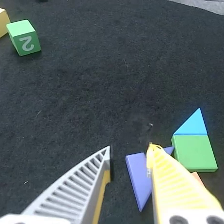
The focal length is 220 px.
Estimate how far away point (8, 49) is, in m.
0.28
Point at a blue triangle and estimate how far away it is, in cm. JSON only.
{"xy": [191, 123], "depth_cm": 21.7}
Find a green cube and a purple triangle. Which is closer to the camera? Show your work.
Green cube: pixel (24, 37), depth ≈ 25.7 cm
Purple triangle: pixel (138, 180), depth ≈ 17.9 cm
Comparison: 17.9 < 25.7
Closer: purple triangle
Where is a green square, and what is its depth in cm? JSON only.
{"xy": [193, 151], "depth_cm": 19.8}
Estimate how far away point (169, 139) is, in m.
0.21
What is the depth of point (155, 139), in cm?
21.2
